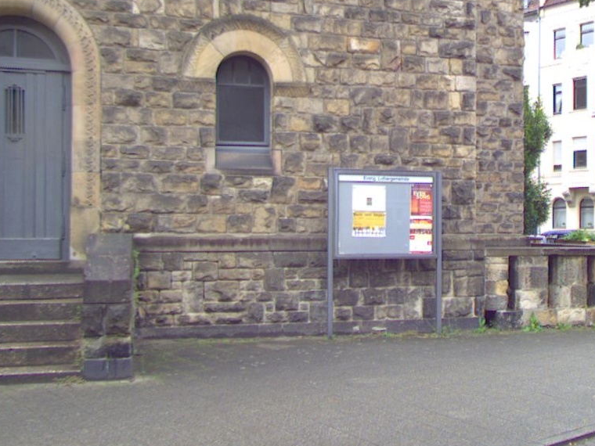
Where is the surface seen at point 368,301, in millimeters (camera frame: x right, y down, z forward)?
(904, 948, 9688)

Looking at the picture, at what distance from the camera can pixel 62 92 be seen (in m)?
9.45

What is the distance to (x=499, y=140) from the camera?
13579 millimetres

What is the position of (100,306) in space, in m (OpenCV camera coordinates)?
(-1.68, 0.70, 6.96)

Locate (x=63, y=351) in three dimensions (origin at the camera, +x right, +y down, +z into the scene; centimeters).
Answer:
(-206, 111, 718)

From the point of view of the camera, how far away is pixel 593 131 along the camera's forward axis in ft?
152

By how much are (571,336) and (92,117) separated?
6.25 metres

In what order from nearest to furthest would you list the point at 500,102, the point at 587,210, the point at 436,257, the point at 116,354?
the point at 116,354 → the point at 436,257 → the point at 500,102 → the point at 587,210

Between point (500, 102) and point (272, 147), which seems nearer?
point (272, 147)

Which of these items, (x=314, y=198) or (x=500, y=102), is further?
(x=500, y=102)

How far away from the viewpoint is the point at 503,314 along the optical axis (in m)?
10.0

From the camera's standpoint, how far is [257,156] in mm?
9699

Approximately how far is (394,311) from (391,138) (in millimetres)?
2118

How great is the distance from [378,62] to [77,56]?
3.59m

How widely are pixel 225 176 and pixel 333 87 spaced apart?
5.69ft

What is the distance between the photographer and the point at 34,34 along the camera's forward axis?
9.39 meters

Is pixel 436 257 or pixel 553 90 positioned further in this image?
pixel 553 90

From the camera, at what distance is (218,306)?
9360 mm

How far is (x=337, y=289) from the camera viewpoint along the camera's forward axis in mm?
9535

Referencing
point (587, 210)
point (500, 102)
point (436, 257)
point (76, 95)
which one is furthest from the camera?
point (587, 210)

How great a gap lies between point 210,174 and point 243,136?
195cm

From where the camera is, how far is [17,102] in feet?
30.5

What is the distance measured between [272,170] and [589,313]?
4.75m
